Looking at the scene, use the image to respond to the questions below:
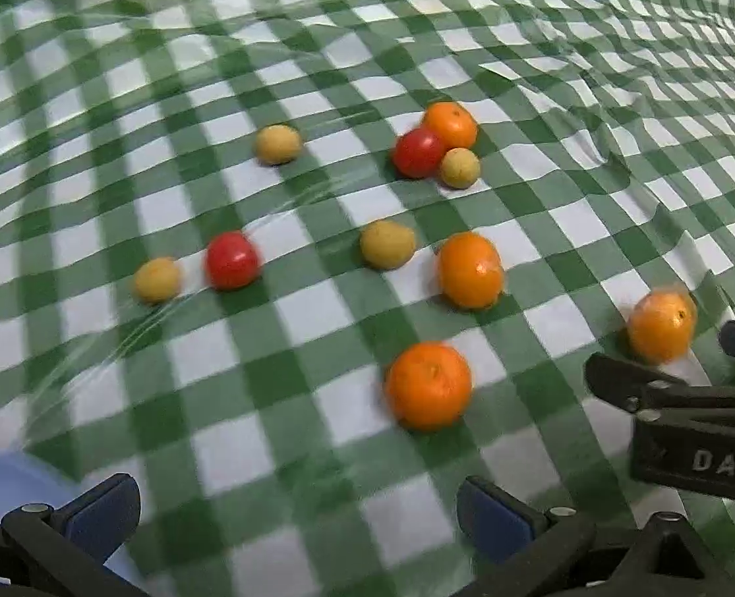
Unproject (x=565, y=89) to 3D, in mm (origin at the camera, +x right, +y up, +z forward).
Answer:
(172, 181, 370)

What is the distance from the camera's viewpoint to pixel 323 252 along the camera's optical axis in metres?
0.273

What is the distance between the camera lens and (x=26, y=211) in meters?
0.285

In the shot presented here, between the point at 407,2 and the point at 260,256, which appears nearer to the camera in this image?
the point at 260,256

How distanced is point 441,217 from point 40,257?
253 mm

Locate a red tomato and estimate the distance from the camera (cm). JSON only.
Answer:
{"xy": [233, 261], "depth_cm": 24.9}

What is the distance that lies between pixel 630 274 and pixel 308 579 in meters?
0.247

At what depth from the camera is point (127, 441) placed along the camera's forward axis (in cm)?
20.5

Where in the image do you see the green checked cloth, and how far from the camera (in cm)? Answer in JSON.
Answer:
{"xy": [250, 53], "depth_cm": 38.1}

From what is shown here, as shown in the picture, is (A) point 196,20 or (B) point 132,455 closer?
(B) point 132,455

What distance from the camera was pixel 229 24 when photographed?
1.294 ft

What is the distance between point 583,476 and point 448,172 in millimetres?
190

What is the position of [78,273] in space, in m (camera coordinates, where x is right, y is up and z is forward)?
(-0.174, 0.019, 0.262)

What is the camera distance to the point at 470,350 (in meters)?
0.239

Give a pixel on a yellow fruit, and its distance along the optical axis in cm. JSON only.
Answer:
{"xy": [157, 281], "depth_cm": 24.8}

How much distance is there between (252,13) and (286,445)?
0.399 meters

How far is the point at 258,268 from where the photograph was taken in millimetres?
258

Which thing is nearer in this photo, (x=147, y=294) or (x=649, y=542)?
(x=649, y=542)

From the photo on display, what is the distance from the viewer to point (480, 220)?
0.950 feet

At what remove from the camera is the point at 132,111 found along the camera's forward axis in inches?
13.90
